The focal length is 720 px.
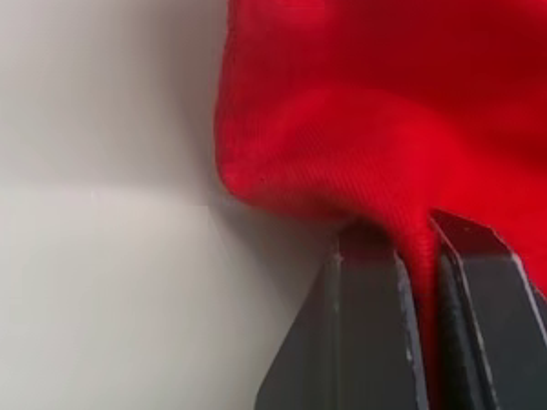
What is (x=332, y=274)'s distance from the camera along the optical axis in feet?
0.239

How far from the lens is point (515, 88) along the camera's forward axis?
0.356 ft

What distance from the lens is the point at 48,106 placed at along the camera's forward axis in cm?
11.8

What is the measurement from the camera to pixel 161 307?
10.2 cm

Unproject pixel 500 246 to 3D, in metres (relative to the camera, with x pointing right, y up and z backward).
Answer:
(0.024, -0.004, -0.075)

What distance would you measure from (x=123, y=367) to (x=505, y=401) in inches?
2.19

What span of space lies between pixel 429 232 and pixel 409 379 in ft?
0.070

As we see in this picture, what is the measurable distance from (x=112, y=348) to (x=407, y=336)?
1.92 inches

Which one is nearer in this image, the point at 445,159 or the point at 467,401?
the point at 467,401

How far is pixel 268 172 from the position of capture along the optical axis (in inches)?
3.96

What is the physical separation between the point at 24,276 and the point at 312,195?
4.3 cm

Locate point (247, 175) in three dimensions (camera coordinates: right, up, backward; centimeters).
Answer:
(-0.4, 0.4, -10.4)

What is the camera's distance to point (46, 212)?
10.9 centimetres

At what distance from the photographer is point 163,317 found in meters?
0.102

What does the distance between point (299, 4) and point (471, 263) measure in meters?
0.047

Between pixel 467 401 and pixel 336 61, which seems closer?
pixel 467 401

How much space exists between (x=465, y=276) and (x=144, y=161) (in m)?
0.059

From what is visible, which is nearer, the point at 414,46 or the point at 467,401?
the point at 467,401

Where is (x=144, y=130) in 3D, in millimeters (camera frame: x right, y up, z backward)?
(-20, 12, -115)

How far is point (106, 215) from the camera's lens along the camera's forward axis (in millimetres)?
109

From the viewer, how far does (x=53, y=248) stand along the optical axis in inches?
4.18
